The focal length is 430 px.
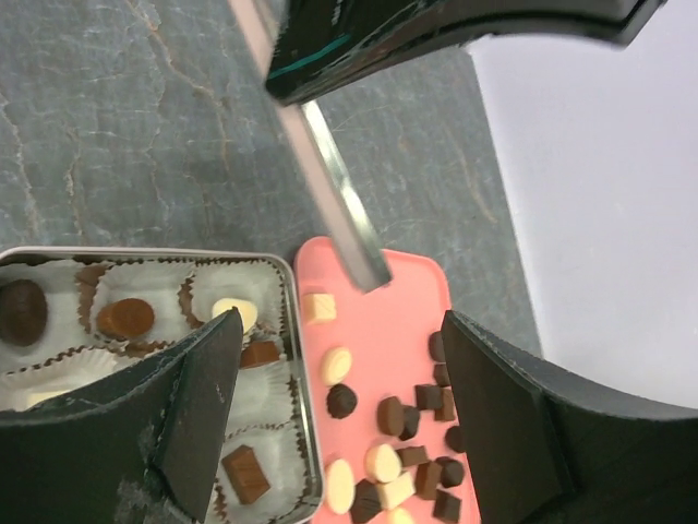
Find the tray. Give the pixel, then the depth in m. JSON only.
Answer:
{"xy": [382, 317], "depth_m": 0.446}

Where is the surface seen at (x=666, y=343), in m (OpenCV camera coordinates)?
(0.435, 0.109, 0.573)

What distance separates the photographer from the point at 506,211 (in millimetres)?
715

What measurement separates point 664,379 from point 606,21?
2.059ft

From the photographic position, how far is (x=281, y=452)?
317 millimetres

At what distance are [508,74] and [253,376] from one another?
713 mm

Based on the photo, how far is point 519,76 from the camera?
2.464ft

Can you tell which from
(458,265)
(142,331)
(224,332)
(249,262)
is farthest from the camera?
(458,265)

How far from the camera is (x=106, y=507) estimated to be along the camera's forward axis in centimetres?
6.7

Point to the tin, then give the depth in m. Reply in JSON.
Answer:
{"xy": [142, 317], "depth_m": 0.271}

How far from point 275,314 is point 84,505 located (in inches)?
10.45

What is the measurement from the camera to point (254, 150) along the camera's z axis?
0.40 m

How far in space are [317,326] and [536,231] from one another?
0.49m

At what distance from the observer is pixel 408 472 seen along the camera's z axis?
393 millimetres

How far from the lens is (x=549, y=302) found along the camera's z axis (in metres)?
0.69

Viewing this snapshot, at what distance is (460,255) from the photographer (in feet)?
1.91

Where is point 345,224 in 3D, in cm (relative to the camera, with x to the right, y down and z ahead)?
(-0.1, -1.5, 16.7)

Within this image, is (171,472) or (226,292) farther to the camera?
(226,292)

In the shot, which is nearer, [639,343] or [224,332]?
[224,332]
